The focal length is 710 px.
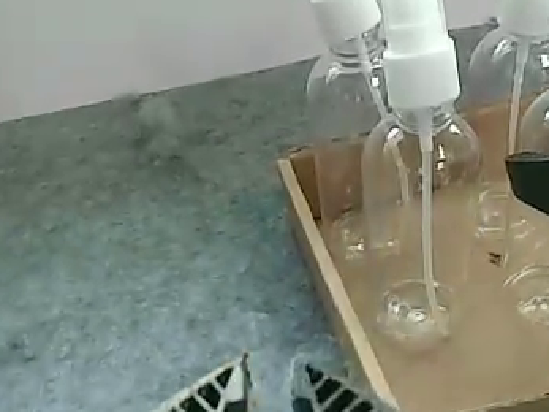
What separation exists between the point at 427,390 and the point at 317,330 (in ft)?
0.18

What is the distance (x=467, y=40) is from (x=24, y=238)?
296 millimetres

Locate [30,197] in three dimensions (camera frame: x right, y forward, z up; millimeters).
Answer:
(-135, 401, 4)

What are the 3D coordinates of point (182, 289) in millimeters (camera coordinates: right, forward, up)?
(-43, 332, -39)

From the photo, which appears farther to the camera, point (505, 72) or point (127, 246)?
point (127, 246)

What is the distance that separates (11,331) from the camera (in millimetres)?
324

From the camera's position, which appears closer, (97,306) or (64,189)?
(97,306)

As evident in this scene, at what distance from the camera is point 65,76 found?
0.46m

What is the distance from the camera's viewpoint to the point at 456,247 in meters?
0.33

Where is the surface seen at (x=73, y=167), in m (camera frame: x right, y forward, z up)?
(-0.116, 0.418, 0.022)

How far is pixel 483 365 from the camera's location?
0.904 ft

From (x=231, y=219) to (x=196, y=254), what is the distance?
0.094 feet

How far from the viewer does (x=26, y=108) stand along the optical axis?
466 mm

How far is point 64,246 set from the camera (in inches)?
14.39

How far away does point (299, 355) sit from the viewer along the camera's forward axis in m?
0.29

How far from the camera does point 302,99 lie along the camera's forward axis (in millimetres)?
444

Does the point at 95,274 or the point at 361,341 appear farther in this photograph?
the point at 95,274

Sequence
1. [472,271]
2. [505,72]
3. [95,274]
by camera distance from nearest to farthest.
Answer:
1. [505,72]
2. [472,271]
3. [95,274]

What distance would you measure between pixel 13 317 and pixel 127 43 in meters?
0.20

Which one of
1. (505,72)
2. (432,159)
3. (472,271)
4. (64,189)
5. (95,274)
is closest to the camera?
(432,159)

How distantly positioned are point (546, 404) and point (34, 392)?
0.20 meters

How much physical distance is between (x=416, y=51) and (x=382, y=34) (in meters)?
0.06

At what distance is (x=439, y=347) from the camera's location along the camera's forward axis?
28.5 centimetres
